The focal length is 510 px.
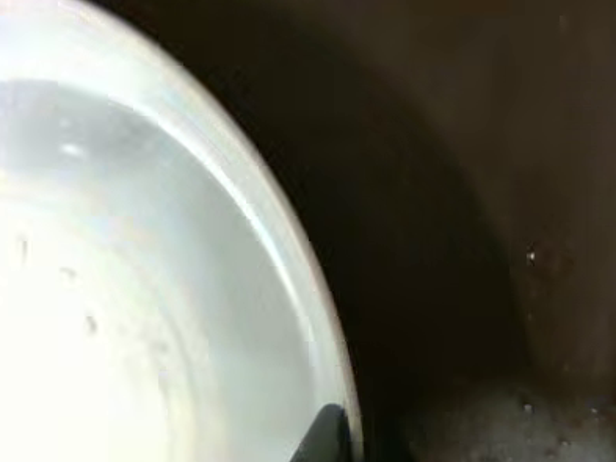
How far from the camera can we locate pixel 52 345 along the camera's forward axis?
0.413 ft

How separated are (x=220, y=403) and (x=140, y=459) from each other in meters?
0.026

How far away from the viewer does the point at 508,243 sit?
9.2cm

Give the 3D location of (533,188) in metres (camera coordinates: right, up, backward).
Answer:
(0.042, 0.008, -0.091)

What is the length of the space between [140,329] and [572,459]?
9.4 centimetres

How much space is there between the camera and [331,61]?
4.06 inches

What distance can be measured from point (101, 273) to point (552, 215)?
98 millimetres

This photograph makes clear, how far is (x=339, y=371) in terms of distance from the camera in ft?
0.337

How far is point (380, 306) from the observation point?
101 mm

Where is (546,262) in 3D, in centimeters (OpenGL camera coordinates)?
(4.4, -0.6, -9.0)

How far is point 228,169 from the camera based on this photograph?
4.31 inches

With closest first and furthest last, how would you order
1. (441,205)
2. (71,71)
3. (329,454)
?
(329,454) → (441,205) → (71,71)

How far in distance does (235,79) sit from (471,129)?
0.165 ft

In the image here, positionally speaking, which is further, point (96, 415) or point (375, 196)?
point (96, 415)

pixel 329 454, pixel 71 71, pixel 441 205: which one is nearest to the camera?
pixel 329 454

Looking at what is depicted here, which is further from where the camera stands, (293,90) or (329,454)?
(293,90)

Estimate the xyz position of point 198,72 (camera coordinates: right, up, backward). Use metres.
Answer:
(-0.023, 0.034, -0.113)

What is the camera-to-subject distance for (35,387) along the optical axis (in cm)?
12.8

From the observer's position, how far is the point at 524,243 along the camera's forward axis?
91mm

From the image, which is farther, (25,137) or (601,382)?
(25,137)

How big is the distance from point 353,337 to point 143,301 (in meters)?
0.049

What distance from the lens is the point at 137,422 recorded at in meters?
0.120

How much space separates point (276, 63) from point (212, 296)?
51 mm
